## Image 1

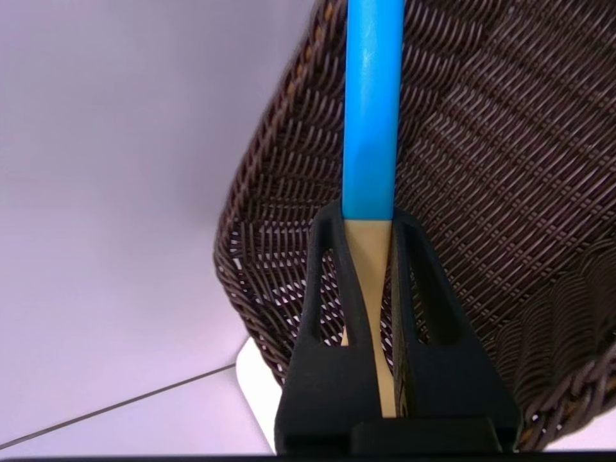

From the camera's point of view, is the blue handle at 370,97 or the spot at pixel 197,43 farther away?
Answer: The spot at pixel 197,43
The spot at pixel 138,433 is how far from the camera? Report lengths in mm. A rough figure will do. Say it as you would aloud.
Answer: Four hundred seven millimetres
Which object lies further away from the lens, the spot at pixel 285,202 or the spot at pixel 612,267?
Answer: The spot at pixel 285,202
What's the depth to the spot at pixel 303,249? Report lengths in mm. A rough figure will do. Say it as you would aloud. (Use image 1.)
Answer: Three hundred five millimetres
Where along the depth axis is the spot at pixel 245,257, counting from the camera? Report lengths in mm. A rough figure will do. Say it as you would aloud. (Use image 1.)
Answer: Two hundred eighty-three millimetres
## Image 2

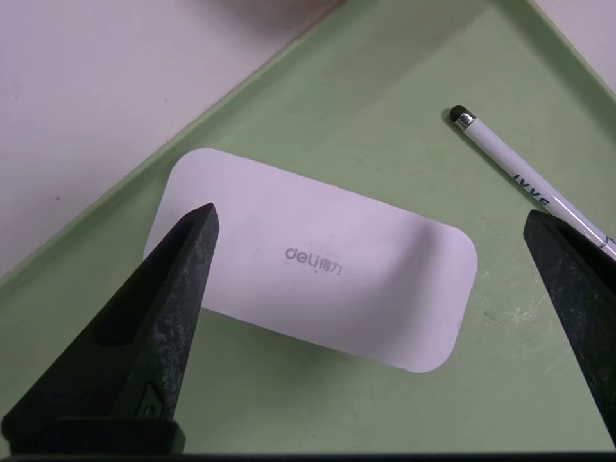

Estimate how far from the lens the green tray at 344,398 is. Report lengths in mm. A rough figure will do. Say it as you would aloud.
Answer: One hundred eighty-four millimetres
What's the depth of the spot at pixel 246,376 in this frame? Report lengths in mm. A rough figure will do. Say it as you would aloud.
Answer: One hundred eighty-seven millimetres
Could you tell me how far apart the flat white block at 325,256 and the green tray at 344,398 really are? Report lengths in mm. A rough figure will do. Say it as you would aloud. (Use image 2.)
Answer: Seventy-one millimetres
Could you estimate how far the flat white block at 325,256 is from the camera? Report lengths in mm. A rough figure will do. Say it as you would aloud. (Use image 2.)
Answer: One hundred fifty-eight millimetres
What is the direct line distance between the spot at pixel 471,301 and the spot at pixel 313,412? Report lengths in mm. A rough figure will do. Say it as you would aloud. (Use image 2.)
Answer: Eighty-eight millimetres
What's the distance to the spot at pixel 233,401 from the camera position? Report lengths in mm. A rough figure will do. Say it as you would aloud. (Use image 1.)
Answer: Four hundred sixty-seven millimetres
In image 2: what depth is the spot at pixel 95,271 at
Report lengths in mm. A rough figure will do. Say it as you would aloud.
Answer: One hundred ninety-two millimetres
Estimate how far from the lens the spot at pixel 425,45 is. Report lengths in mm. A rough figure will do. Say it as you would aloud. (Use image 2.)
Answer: One hundred ninety-three millimetres
